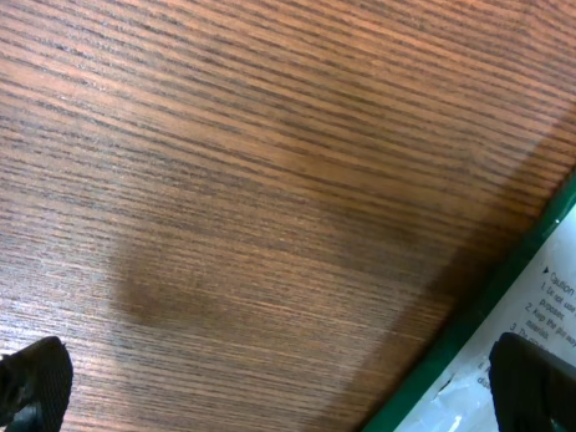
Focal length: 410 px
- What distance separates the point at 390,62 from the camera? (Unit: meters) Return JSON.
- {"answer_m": 0.109}
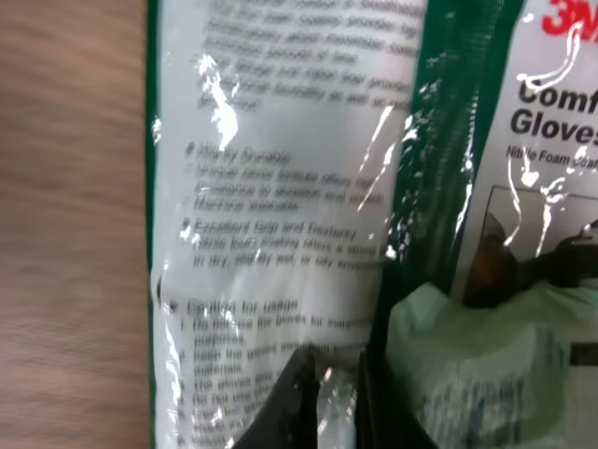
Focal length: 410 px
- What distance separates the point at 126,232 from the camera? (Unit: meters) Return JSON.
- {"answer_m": 0.101}
